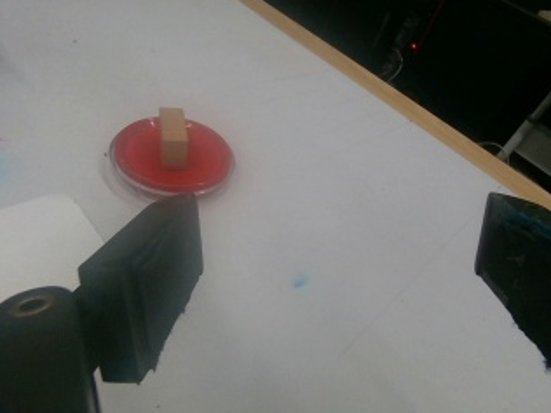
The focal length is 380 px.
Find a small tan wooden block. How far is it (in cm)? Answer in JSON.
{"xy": [175, 140], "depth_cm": 22.7}
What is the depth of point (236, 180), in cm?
27.5
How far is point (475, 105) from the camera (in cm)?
173.7
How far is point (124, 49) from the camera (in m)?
0.355
